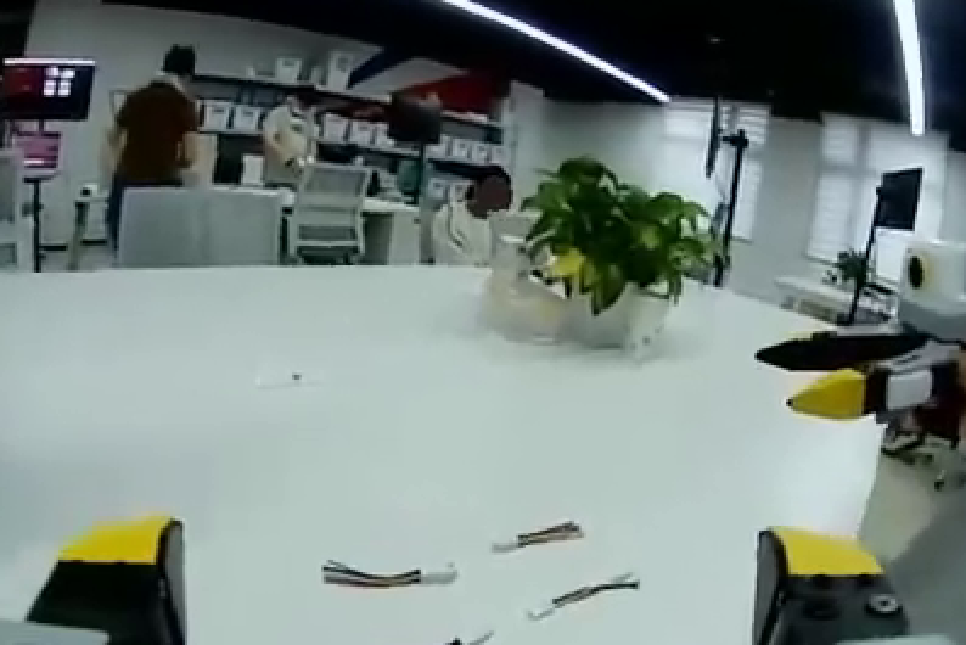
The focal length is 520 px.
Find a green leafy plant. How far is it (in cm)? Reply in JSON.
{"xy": [602, 234], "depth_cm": 85.2}
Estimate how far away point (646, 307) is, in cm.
86.5
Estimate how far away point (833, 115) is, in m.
4.270
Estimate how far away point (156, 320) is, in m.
0.680
